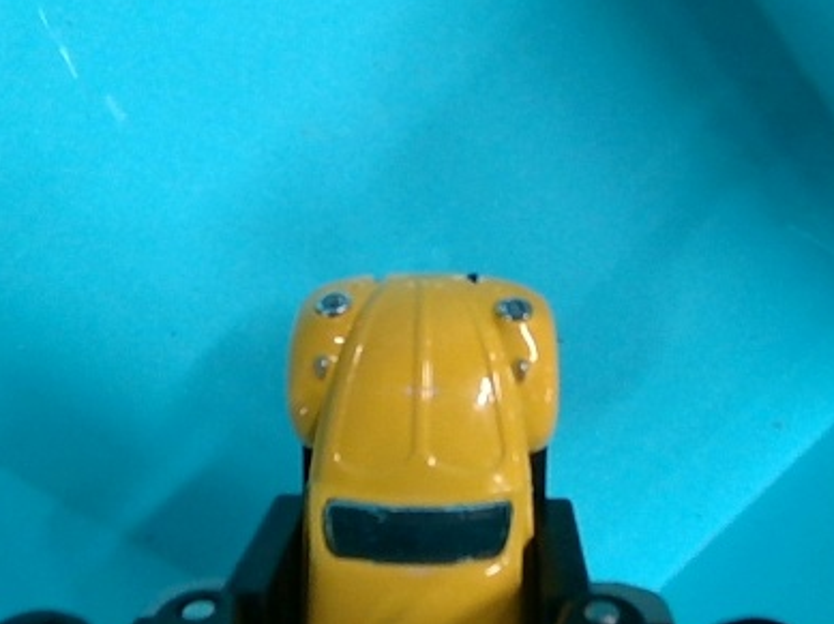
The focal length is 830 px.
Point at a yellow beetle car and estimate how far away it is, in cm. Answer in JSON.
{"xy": [421, 389], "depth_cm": 13.8}
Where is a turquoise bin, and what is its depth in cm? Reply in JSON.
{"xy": [730, 37], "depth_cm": 22.2}
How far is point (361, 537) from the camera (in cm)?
12.6
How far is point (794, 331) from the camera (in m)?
0.265
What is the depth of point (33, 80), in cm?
17.5
